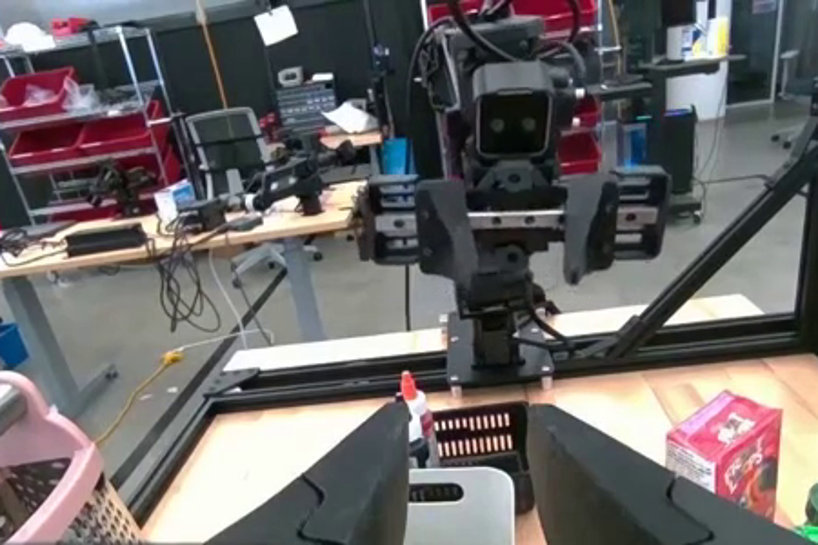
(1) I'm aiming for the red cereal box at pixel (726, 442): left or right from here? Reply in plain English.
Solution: Should be right.
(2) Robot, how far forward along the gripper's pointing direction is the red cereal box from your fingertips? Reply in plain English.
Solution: It's 23.6cm.
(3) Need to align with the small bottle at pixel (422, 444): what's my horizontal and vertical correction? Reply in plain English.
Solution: That's 0.7cm to the left and 20.2cm down.
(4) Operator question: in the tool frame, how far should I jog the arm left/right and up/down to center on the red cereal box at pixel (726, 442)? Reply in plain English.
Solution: It's 18.9cm to the right and 14.1cm down in the gripper's frame.
